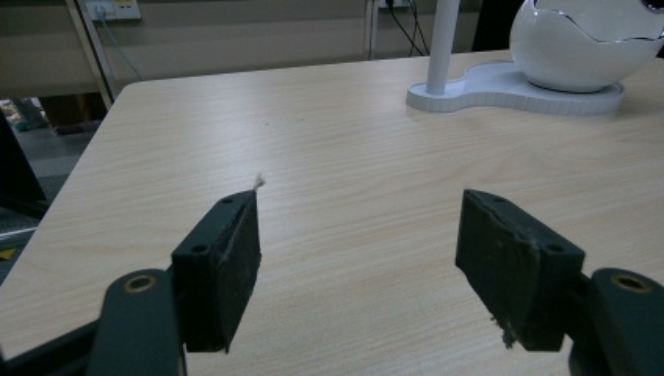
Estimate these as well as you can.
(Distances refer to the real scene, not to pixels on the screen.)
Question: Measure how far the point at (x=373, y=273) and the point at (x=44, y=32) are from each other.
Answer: My estimate is 168.2 cm.

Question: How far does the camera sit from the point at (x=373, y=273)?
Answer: Maybe 16.9 cm.

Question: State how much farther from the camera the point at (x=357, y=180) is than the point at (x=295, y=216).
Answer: The gap is 3.6 cm.

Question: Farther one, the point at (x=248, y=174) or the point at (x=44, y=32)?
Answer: The point at (x=44, y=32) sits farther back.

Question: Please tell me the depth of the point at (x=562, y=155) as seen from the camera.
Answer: 27.7 cm from the camera.

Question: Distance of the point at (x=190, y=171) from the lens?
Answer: Depth: 25.1 cm.

